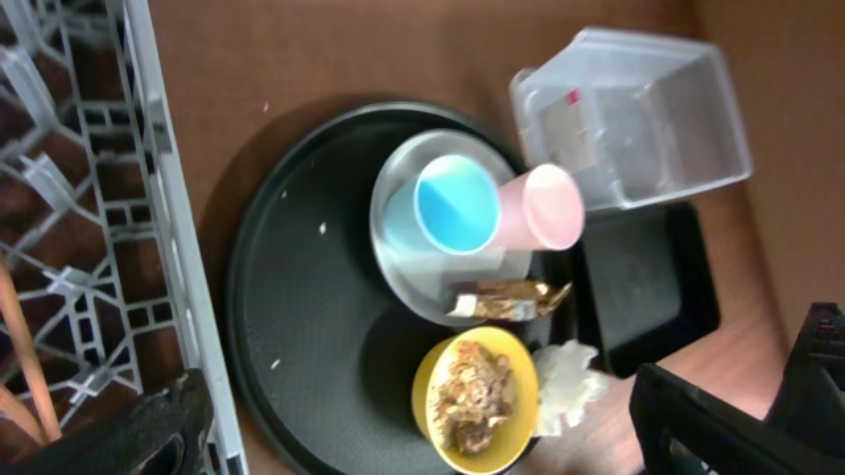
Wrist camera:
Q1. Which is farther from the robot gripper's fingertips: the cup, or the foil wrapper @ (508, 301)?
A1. the foil wrapper

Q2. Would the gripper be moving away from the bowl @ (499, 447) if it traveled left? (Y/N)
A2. Y

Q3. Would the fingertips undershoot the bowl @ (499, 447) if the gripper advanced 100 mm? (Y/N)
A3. Y

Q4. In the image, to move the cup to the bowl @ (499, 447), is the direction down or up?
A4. down

